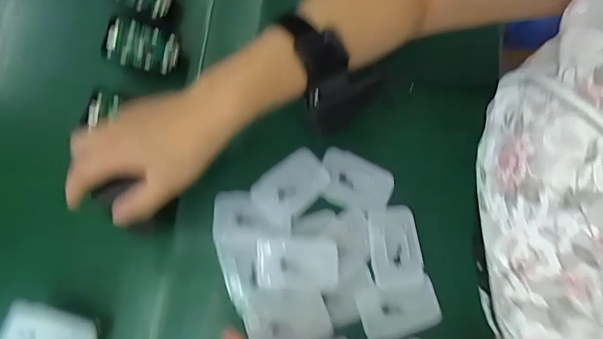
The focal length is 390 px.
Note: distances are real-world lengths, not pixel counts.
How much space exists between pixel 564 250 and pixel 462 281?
238 millimetres

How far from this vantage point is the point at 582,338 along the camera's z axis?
193 mm

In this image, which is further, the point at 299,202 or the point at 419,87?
the point at 419,87

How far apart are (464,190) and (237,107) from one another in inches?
11.00

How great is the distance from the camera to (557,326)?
0.20m

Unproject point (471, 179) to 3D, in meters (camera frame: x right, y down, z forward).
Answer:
(0.186, 0.011, 0.432)

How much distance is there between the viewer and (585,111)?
198 mm

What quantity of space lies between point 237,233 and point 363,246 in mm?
115

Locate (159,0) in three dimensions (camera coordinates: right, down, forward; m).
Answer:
(-0.139, -0.166, 0.386)

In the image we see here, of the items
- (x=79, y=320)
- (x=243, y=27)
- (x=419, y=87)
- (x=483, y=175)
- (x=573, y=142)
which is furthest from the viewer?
(x=243, y=27)

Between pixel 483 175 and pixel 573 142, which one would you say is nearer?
pixel 573 142

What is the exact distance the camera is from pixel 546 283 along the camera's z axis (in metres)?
0.21

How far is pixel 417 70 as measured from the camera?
1.313 ft

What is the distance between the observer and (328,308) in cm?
34.4

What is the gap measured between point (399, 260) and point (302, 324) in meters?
0.10

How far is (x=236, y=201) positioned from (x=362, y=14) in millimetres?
194

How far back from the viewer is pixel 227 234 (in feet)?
1.18

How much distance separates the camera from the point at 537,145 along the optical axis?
211mm

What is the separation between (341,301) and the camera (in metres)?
0.35

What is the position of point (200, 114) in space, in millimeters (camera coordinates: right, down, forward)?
(-73, -39, 283)

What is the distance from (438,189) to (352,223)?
13.7 centimetres

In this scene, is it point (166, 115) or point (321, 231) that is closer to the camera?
point (166, 115)

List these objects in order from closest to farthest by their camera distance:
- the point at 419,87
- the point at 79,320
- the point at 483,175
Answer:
the point at 483,175 → the point at 79,320 → the point at 419,87
